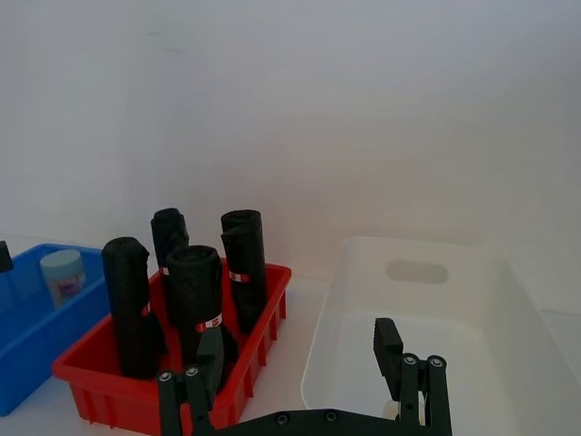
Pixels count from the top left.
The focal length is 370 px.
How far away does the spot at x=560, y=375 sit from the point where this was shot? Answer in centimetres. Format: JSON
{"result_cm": 28.5}
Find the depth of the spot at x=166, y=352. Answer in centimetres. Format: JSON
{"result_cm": 44.2}
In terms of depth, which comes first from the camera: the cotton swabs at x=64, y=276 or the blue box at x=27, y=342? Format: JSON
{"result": "blue box"}
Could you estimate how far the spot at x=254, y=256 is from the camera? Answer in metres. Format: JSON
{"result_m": 0.438}
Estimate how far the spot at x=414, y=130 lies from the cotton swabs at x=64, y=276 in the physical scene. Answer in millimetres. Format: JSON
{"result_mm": 505}
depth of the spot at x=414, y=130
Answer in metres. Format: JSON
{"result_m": 0.486}
